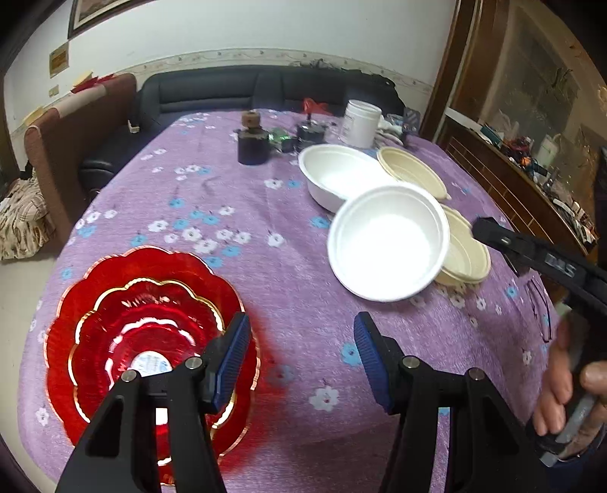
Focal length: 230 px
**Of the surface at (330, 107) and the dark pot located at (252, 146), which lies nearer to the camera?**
Checking the surface at (330, 107) against the dark pot located at (252, 146), the one with less depth is the dark pot located at (252, 146).

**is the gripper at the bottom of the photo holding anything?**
no, its two jaws are open with nothing held between them.

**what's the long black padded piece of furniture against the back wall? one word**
sofa

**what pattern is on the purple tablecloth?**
it has small white and blue flowers scattered over it.

